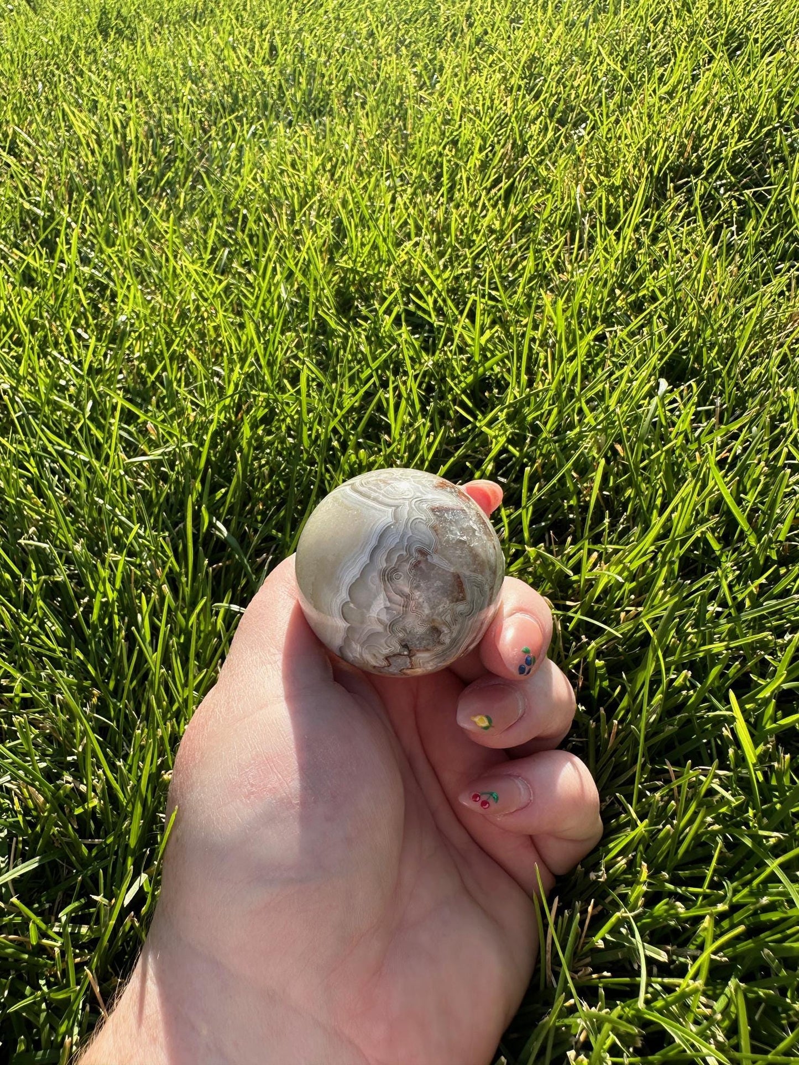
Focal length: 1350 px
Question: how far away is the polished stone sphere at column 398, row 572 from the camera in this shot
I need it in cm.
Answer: I'd estimate 31.9 cm.

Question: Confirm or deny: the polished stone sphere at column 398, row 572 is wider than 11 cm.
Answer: no

